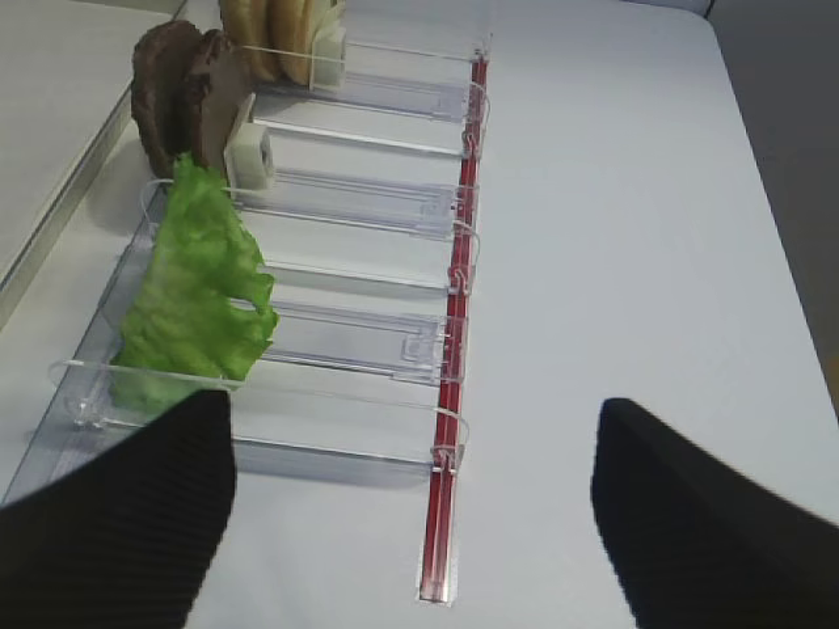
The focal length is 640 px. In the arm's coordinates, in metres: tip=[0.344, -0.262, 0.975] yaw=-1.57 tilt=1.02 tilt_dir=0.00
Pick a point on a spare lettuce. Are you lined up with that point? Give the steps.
Spare lettuce: pixel (190, 295)
Spot straight below the gripper: (418, 613)
Error right in the picture ≈ -0.098 m
Error up in the picture ≈ 0.111 m
Picture right, in the arm's axes = (cos(yaw), sin(yaw)) = (cos(-1.57), sin(-1.57)) = (0.001, -1.000)
Picture up, in the arm's axes = (-sin(yaw), cos(yaw)) = (1.000, 0.001)
Move = error right * picture right + error up * picture up = -0.098 * (0.001, -1.000) + 0.111 * (1.000, 0.001) = (0.111, 0.098) m
New position = tip + move = (0.344, -0.262) + (0.111, 0.098) = (0.455, -0.164) m
Length of the move = sqrt(0.111^2 + 0.098^2) = 0.148 m
Lined up (within 0.02 m)? 0.148 >= 0.02, so no
